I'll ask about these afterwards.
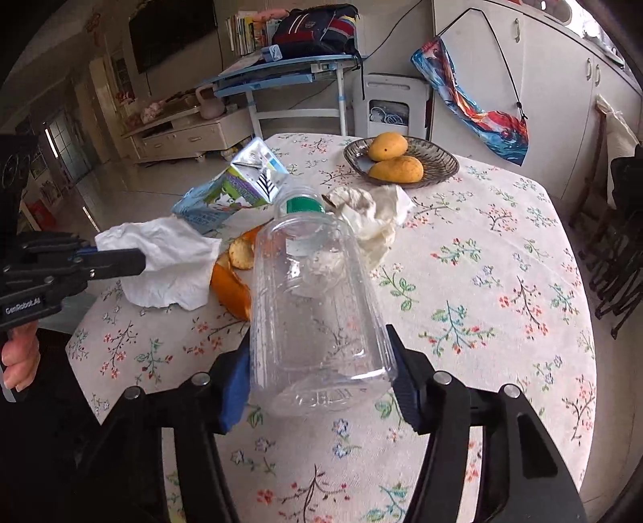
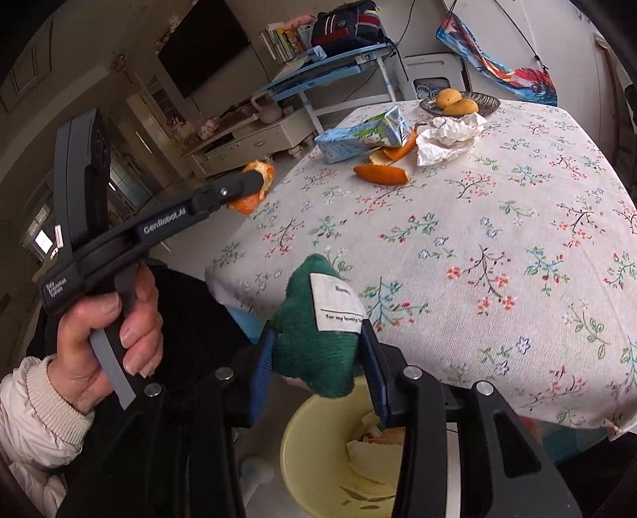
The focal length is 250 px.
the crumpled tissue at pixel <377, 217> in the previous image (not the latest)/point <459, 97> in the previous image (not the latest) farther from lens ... point <459, 97> in the previous image (not the latest)
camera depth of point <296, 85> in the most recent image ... 104.1 centimeters
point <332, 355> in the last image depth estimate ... 9.7 centimeters
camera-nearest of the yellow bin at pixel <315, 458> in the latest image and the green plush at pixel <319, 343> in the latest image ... the green plush
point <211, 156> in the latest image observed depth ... 206.5 centimeters
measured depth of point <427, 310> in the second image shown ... 14.2 centimeters
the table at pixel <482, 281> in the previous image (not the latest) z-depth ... 17.3 centimeters
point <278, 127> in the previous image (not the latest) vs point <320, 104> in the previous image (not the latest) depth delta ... 25.9 centimeters
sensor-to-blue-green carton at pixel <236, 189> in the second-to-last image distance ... 16.5 centimeters
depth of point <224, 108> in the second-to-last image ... 123.8 centimeters
